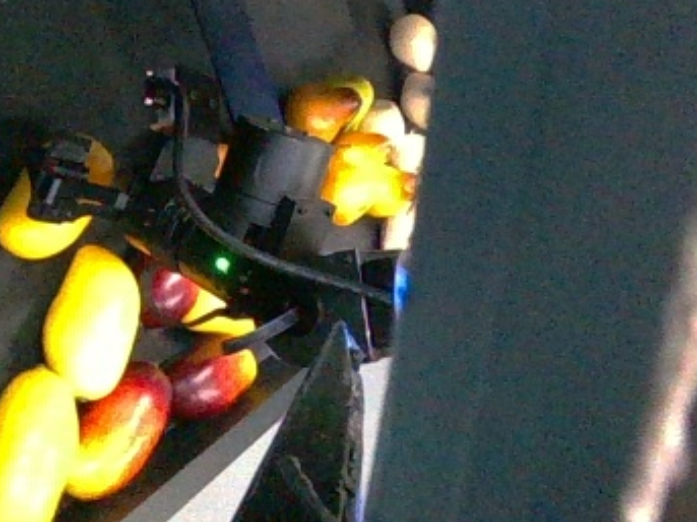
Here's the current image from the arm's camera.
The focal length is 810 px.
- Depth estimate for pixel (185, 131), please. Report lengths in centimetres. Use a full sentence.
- Relative to the camera, pixel (185, 131) sits at a depth of 49.4 centimetres.
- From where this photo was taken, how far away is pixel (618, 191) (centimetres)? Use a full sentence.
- Pixel (618, 191) is at a depth of 6.5 centimetres.
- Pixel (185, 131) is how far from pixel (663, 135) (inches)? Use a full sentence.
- From pixel (663, 135) to pixel (185, 131) it is 17.9 inches.
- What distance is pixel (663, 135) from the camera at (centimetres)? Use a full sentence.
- In camera coordinates, pixel (663, 135) has a depth of 6.4 centimetres.
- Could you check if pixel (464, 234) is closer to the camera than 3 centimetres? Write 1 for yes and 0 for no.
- 0
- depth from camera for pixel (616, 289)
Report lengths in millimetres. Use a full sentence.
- Pixel (616, 289) is at a depth of 66 millimetres.
